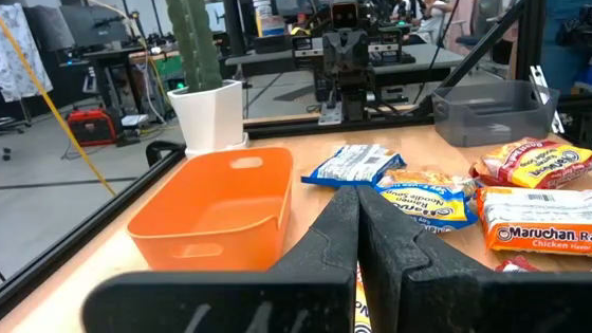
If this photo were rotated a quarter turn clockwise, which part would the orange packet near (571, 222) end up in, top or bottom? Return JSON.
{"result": "bottom"}

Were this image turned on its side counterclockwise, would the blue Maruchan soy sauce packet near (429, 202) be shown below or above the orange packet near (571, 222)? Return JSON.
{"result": "below"}

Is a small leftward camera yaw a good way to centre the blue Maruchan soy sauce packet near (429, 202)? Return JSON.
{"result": "no"}

